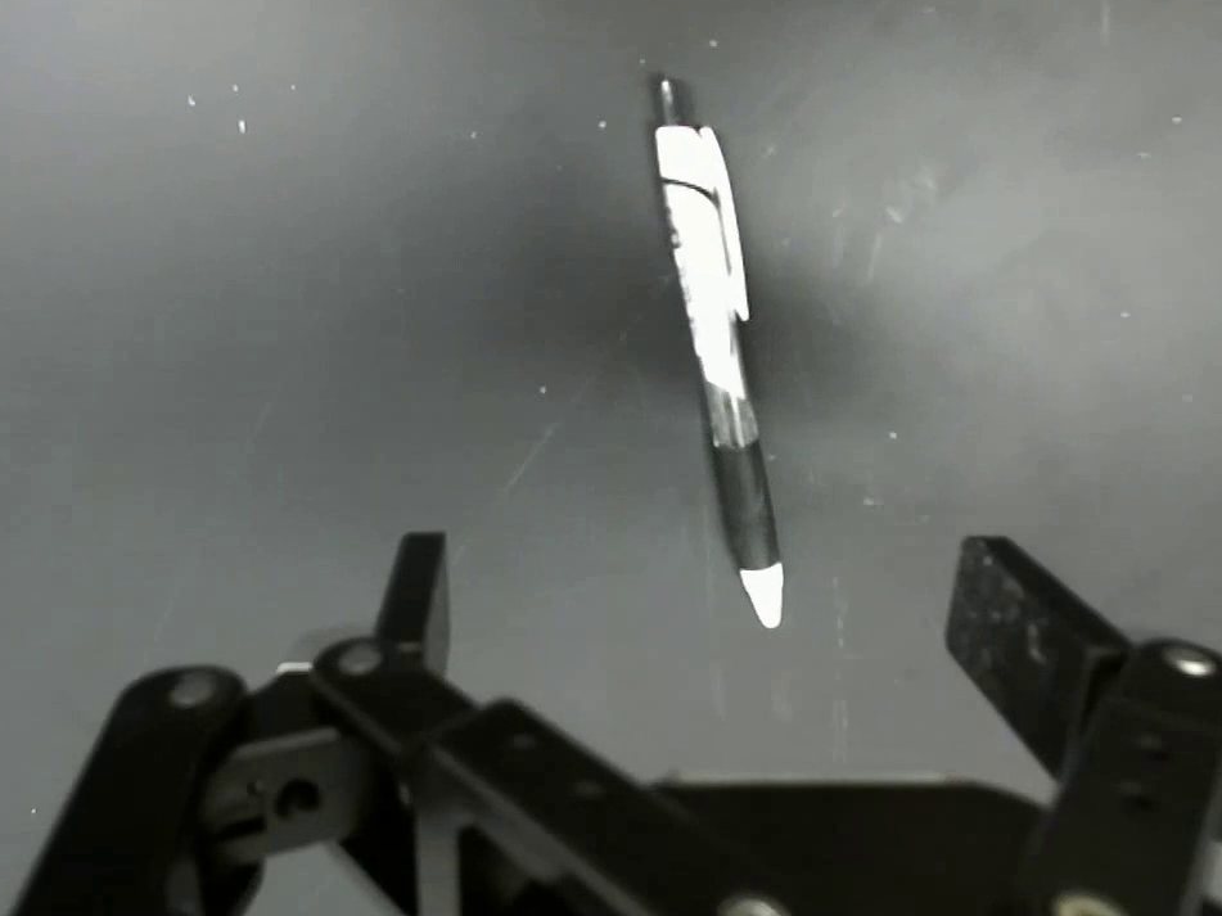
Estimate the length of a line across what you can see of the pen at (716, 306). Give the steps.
True span ≈ 14.6 cm
Endpoints: (675, 83), (776, 625)
Apparent span = √((776 - 675)² + (625 - 83)²) = 551 px
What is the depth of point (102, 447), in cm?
26.1
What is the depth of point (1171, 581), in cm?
24.9
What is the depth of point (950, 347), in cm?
23.1
